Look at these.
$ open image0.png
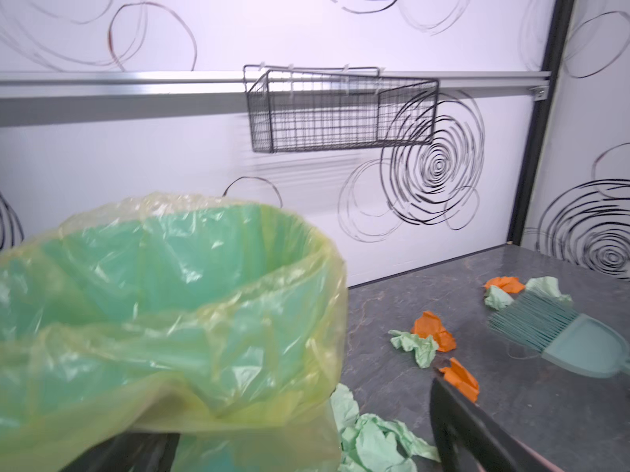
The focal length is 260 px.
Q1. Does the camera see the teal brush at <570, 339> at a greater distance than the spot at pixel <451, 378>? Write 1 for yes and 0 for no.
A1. 1

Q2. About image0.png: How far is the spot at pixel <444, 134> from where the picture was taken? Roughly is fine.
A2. Estimated at 665mm.

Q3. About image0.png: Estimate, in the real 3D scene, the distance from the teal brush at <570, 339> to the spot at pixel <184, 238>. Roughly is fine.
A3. Straight line: 610mm.

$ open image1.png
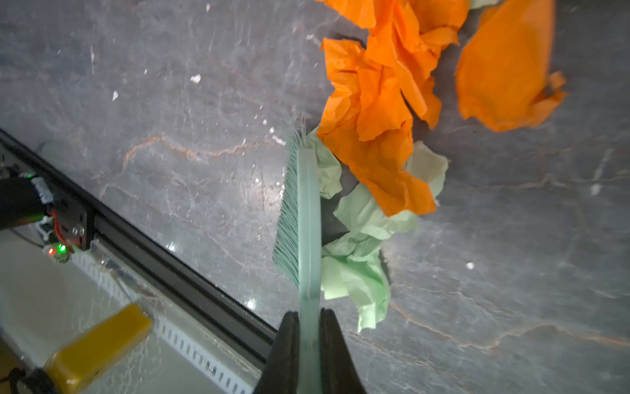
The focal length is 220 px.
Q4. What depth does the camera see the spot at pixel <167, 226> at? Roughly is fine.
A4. It's roughly 259mm from the lens.

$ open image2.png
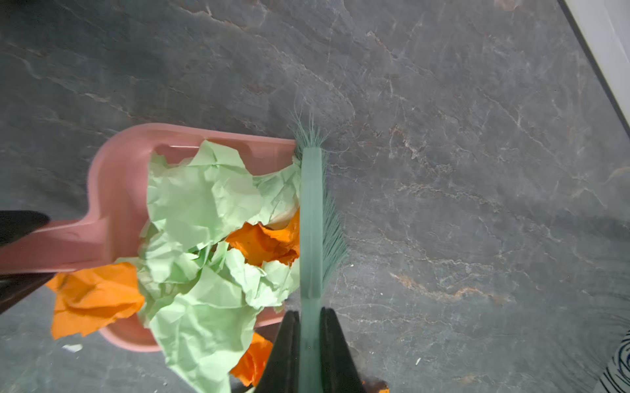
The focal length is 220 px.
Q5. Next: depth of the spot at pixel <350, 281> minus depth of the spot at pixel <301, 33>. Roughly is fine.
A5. The spot at pixel <350, 281> sits 38mm further back.

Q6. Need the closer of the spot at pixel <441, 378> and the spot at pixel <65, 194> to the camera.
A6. The spot at pixel <65, 194>, by the look of it.

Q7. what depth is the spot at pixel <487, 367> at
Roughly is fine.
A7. It's about 279mm away.

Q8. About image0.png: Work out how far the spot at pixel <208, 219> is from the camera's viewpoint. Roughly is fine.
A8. 280mm from the camera.

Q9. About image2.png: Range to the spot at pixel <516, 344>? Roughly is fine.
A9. It's roughly 287mm from the lens.

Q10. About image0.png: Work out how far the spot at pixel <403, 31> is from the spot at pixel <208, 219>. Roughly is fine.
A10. approx 546mm

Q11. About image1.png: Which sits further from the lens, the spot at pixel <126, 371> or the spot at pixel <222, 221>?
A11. The spot at pixel <126, 371> is the farther one.

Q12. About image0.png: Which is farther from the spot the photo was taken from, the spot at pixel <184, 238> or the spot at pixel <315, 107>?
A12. The spot at pixel <315, 107> lies farther out.

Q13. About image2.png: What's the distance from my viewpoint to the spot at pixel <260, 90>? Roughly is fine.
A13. Roughly 176mm.

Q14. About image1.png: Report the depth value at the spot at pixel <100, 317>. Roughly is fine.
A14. Roughly 355mm from the viewpoint.

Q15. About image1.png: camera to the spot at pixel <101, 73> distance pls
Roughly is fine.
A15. Roughly 244mm.

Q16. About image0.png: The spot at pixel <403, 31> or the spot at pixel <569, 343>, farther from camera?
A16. The spot at pixel <403, 31> is the farther one.

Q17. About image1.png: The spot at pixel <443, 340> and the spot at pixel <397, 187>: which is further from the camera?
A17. The spot at pixel <443, 340>.

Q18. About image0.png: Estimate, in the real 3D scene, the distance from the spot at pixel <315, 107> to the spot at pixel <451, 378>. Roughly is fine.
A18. I get 483mm.

